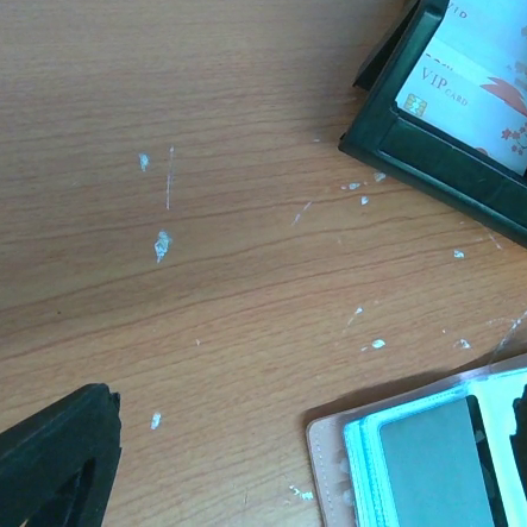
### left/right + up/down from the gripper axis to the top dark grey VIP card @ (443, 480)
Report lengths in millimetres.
right: 57, down: 107

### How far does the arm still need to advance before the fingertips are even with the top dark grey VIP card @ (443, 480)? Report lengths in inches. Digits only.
2.7

